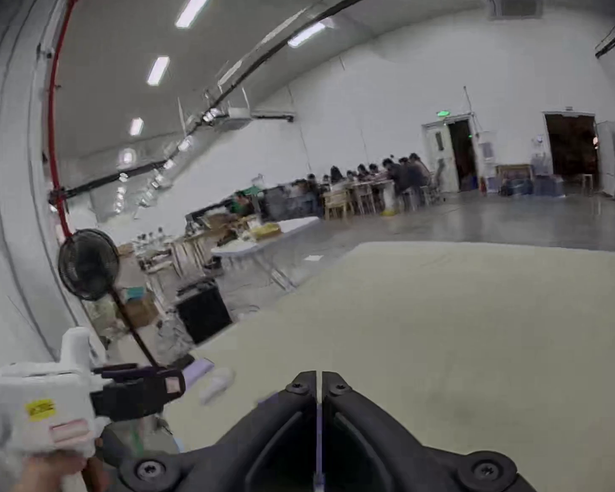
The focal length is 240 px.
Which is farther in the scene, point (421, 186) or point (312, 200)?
point (312, 200)

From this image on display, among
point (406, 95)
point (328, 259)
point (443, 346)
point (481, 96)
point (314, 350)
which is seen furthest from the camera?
point (406, 95)

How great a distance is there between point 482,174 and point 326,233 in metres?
4.502

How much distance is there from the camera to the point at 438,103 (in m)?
5.166

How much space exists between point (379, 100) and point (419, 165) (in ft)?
10.050

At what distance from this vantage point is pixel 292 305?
0.999m

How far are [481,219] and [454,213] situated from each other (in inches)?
28.12

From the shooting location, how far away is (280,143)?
9.373 meters

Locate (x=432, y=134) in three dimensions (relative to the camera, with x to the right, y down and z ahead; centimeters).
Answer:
(341.5, -320.6, 568.2)

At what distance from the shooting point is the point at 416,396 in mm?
411

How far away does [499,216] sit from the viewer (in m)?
3.039

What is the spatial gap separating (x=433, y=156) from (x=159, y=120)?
8.931 metres

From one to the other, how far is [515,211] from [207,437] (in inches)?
188.92

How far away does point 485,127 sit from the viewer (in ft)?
14.998

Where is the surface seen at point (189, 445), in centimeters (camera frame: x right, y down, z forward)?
(-29.5, 46.7, 39.1)

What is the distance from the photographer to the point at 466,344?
50.0 centimetres

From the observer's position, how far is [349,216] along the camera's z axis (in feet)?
19.036

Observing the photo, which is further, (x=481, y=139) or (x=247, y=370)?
(x=481, y=139)

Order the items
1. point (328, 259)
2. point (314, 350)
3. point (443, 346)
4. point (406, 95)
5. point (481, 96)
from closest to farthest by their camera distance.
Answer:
point (443, 346) → point (314, 350) → point (328, 259) → point (481, 96) → point (406, 95)

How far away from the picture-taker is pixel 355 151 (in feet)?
24.322

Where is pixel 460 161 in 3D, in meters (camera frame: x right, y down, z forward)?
(4.198, -2.472, 5.571)

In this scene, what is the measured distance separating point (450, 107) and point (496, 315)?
6.759m

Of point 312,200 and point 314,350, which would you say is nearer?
point 314,350
